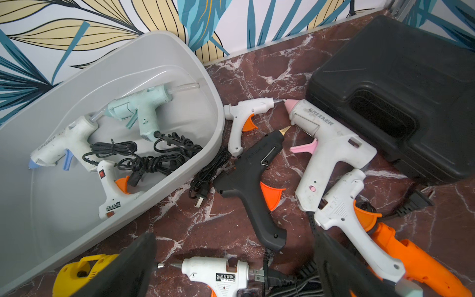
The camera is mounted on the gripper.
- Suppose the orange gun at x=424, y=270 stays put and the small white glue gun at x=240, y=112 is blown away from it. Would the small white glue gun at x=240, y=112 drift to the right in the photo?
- No.
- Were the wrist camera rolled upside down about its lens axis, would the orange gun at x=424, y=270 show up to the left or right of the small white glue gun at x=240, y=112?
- Left.
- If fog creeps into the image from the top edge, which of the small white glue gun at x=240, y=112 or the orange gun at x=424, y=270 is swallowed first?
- The small white glue gun.
